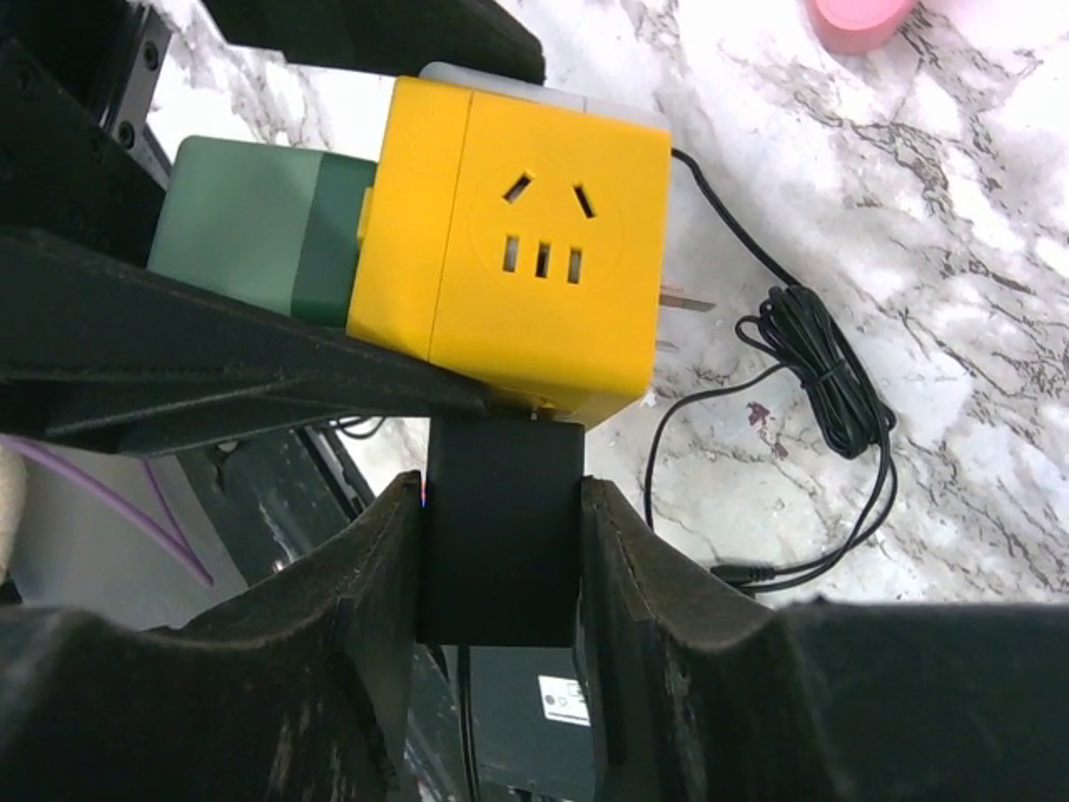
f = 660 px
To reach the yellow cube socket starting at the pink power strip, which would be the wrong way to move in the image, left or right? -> right
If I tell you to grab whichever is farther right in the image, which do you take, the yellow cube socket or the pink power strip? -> the pink power strip
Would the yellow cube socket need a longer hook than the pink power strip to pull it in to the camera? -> no
